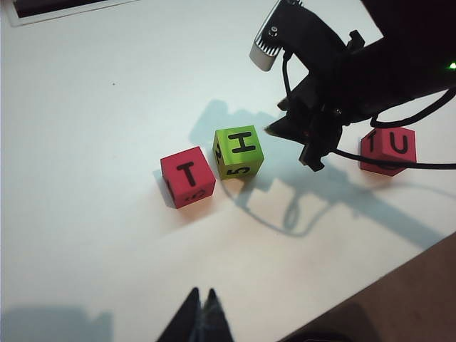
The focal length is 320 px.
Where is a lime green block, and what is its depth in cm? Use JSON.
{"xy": [236, 147], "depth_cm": 40.0}
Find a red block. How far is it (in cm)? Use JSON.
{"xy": [189, 177], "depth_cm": 37.6}
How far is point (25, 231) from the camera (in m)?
0.37
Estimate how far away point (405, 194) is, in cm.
46.7
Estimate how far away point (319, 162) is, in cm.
28.8
